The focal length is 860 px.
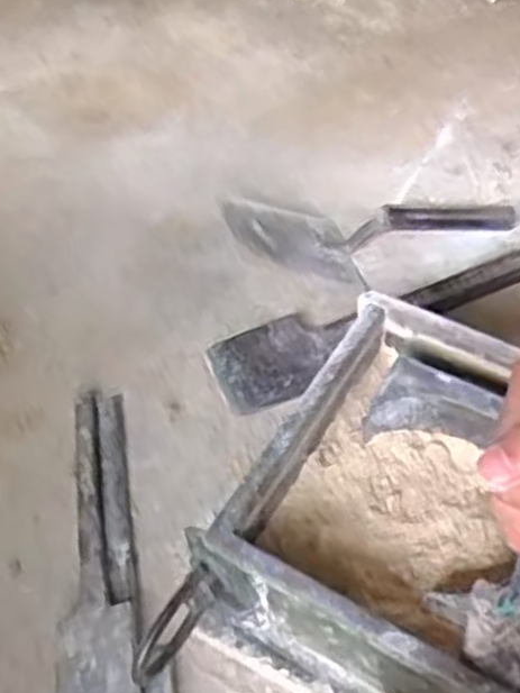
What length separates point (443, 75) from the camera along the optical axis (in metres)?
1.037

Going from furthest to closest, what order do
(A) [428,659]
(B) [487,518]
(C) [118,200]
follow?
(C) [118,200]
(B) [487,518]
(A) [428,659]

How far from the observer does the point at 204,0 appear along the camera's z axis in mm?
1185

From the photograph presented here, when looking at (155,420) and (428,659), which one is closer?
(428,659)

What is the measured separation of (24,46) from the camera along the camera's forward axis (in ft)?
3.830

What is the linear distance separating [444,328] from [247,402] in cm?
19.3

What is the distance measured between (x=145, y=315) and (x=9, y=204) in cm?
23.3

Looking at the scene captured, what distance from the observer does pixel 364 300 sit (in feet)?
2.034

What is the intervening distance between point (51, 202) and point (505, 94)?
54.0cm

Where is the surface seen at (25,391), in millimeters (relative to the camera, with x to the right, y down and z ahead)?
(-213, 40, 790)

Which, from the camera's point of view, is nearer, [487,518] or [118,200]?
[487,518]

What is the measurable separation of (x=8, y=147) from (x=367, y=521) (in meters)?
0.687

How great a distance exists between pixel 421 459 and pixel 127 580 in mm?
233

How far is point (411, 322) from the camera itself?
613 mm

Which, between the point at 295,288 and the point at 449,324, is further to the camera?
the point at 295,288

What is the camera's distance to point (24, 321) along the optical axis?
844 millimetres

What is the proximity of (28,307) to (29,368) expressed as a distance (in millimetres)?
76

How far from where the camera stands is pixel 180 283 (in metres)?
0.851

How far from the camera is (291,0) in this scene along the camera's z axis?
3.934ft

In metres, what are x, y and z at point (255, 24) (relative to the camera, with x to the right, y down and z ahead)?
(-0.006, -0.434, 1.142)

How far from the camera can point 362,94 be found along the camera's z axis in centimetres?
102.0

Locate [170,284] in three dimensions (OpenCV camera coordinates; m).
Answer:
(-0.089, -0.062, 0.852)

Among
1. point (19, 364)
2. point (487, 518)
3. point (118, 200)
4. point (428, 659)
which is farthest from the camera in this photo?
point (118, 200)
